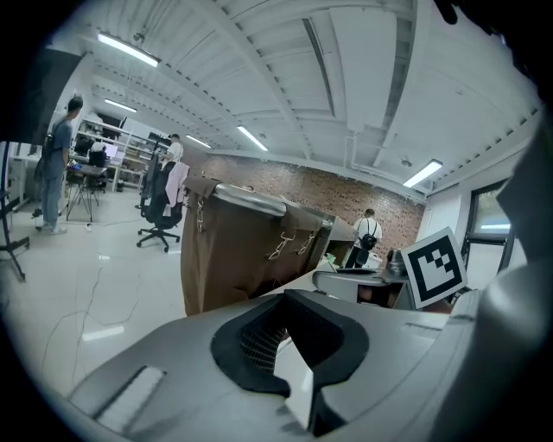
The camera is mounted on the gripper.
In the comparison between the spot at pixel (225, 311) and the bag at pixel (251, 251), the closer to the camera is the spot at pixel (225, 311).
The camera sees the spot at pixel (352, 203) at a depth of 2.997 m.
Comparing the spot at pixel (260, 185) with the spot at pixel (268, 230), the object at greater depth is the spot at pixel (260, 185).
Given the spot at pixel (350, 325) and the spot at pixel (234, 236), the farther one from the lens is the spot at pixel (234, 236).
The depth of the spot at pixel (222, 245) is 0.191 m.
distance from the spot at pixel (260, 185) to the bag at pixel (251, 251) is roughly 3.949 m
